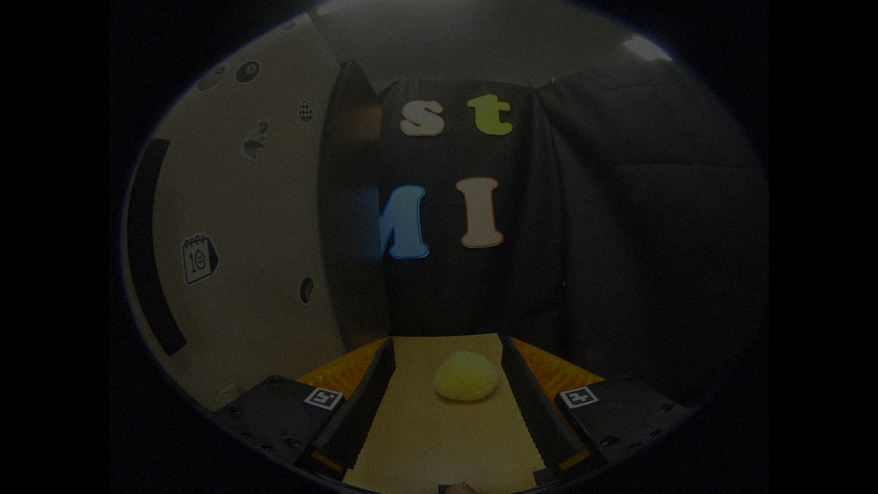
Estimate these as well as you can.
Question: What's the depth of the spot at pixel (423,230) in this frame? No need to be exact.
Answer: 79 cm

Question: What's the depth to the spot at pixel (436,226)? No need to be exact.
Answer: 79 cm

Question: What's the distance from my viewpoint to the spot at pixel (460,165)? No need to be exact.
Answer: 80 cm

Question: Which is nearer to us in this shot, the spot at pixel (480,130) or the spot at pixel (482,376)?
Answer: the spot at pixel (482,376)

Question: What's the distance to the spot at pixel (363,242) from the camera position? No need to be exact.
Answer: 48 cm

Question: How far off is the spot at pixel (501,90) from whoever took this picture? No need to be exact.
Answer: 81 cm

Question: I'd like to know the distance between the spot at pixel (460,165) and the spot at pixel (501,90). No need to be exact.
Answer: 59 cm

